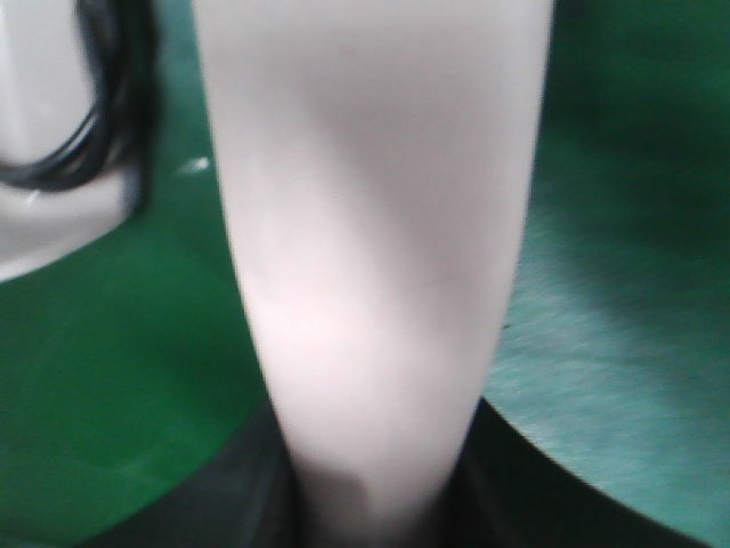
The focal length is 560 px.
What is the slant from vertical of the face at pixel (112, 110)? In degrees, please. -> 27°
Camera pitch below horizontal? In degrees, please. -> 63°
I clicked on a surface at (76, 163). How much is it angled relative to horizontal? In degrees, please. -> 23°
